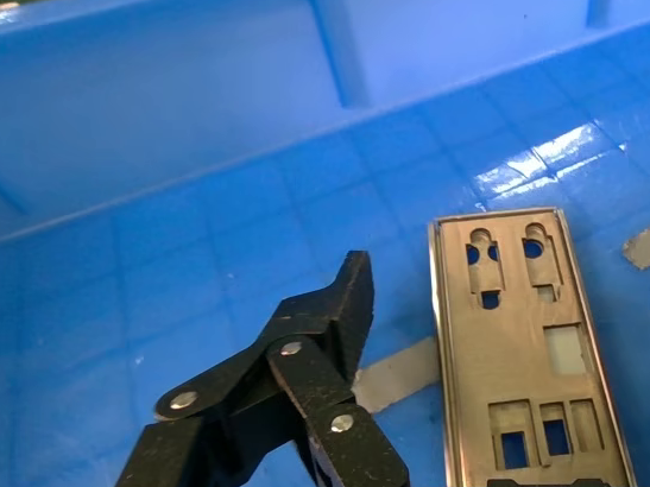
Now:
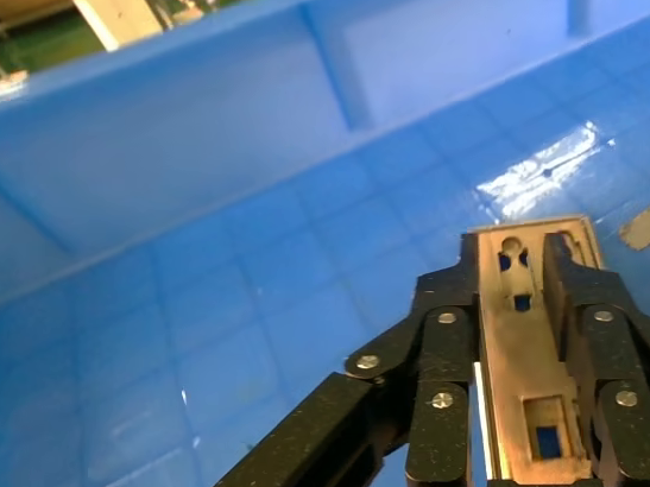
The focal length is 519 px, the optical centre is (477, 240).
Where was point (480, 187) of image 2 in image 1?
[478, 182]
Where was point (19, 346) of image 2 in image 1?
out of view
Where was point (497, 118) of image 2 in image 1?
[502, 108]
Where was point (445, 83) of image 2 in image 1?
[449, 66]
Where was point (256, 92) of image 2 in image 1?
[241, 56]
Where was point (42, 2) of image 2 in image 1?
out of view
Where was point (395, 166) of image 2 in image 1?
[388, 151]
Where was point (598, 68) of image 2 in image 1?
[614, 64]
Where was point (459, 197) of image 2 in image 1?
[455, 191]
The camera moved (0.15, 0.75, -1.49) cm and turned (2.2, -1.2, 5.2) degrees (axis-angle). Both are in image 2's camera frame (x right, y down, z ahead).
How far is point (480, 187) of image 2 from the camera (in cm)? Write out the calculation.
In image 1: (478, 182)
Lens distortion: small
With the camera's turn undone = (478, 182) rotated by (-2.2, 1.2, -5.2) degrees = (484, 202)
Disparity in y = 202 - 187 = 15 px
Pixels from centre = 202 - 240 = -38 px
Depth = (focal length × move down - pixels from centre × move ahead) / disparity = (519 × 0.75 - (-38) × (-1.49)) / 15 = (389.25 - 56.62) / 15 = 332.63 / 15 = 22.2 cm
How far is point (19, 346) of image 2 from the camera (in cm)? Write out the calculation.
In image 1: out of view, so can't triangulate
Depth by eye ≈ 19.0 cm
